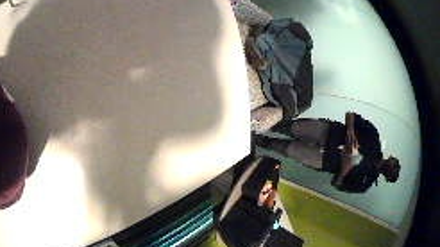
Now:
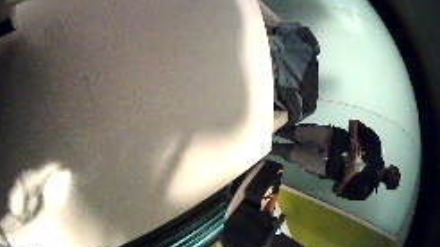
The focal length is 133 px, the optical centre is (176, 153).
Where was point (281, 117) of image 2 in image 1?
[276, 113]
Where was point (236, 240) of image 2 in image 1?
[236, 235]
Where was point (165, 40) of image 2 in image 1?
[141, 80]
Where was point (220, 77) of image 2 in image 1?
[190, 99]
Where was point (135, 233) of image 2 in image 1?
[130, 219]
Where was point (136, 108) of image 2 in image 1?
[125, 133]
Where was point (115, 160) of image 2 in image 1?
[113, 168]
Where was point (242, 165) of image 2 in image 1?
[219, 165]
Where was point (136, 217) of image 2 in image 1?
[131, 207]
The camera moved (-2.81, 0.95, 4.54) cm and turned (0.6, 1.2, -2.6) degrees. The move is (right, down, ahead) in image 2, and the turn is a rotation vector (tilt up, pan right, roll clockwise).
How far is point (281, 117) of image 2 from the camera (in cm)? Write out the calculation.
Match in image 1: (276, 113)
Lens distortion: too large to triangulate
Estimated depth: about 68.4 cm
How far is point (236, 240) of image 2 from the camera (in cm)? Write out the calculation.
Match in image 1: (236, 235)
Lens distortion: too large to triangulate
Estimated depth: about 67.3 cm
